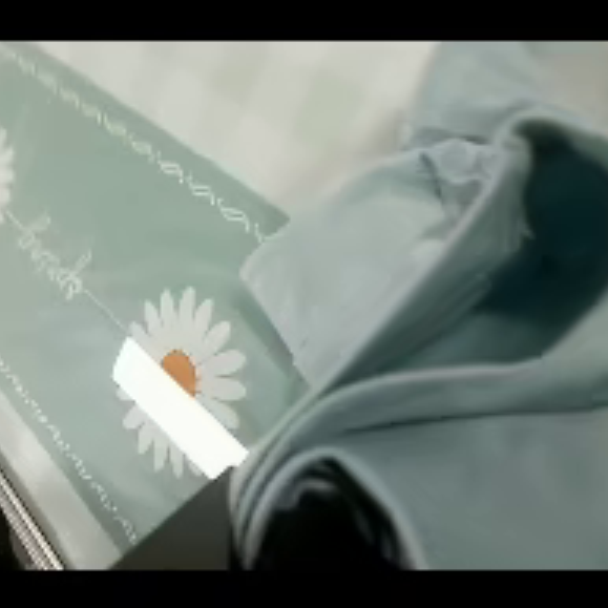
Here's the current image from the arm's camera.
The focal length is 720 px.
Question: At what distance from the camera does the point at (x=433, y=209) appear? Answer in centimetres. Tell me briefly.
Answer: Close to 36.0 cm.

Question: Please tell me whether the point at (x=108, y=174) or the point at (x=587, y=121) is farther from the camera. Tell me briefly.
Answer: The point at (x=108, y=174) is farther.

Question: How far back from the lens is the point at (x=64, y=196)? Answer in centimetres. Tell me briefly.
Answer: 55.9 cm.

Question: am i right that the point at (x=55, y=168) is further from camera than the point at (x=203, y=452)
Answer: yes

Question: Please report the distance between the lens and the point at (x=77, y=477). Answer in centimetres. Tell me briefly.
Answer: Estimated at 53.4 cm.

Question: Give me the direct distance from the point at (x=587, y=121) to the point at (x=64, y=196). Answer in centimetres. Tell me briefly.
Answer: The distance is about 38.9 cm.

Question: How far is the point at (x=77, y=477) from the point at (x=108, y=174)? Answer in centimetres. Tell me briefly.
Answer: ~23.0 cm

